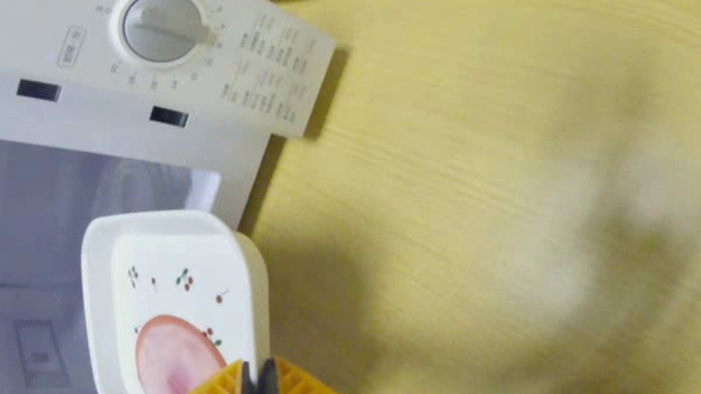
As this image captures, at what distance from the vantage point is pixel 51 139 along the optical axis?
149 mm

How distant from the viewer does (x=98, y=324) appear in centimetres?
20.4

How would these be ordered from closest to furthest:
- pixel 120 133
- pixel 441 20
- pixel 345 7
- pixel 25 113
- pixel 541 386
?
1. pixel 25 113
2. pixel 541 386
3. pixel 120 133
4. pixel 441 20
5. pixel 345 7

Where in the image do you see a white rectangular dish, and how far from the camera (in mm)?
(172, 284), 186 mm

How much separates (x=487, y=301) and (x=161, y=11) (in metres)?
0.221

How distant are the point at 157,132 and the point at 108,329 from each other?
161 mm

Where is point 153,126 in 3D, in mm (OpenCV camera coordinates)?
(-111, -48, 193)

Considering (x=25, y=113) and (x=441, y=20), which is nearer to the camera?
(x=25, y=113)

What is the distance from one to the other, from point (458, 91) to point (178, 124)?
165 millimetres

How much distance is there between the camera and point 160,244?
7.61 inches

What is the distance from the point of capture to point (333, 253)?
239mm

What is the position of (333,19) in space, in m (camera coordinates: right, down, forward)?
(-0.004, -0.151, 0.257)

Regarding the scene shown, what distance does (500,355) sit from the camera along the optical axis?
6.64 inches

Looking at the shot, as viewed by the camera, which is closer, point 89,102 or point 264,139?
point 89,102

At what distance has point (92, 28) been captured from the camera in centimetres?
11.8

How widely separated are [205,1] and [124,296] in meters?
0.214

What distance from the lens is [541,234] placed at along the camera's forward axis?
0.167 metres

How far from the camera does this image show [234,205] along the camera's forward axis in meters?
0.266
